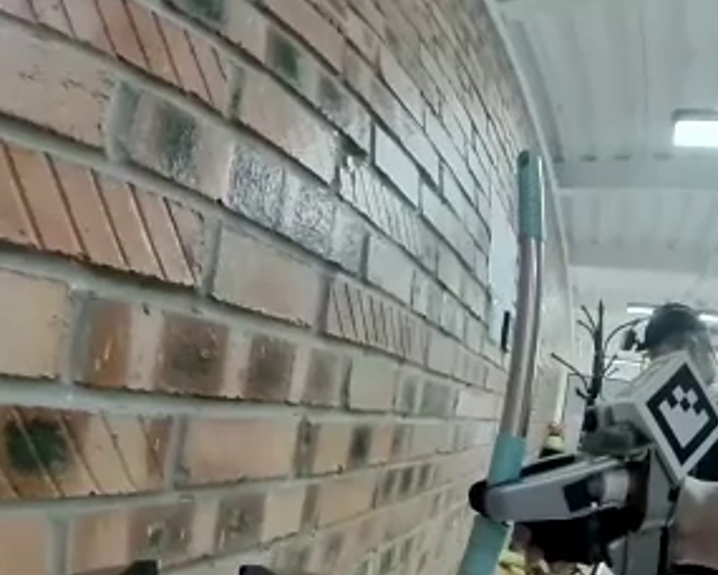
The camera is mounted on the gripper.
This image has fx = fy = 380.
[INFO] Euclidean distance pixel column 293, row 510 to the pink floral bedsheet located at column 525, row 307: Not in the image
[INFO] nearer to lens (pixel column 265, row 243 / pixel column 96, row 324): Pixel column 96, row 324
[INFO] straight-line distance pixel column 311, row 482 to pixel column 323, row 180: 0.27 m
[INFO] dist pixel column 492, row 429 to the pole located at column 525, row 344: 0.77 m
